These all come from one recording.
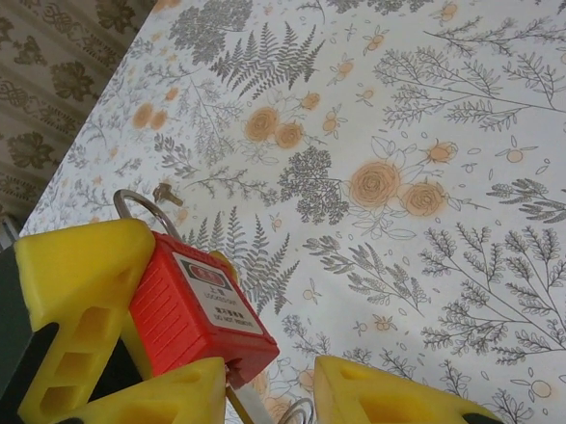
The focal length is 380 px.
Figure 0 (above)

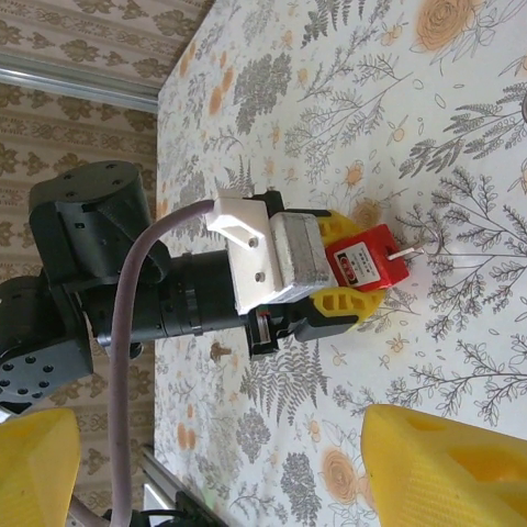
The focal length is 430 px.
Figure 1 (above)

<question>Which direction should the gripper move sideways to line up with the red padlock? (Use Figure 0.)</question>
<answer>Left</answer>
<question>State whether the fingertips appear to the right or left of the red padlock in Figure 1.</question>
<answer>Left</answer>
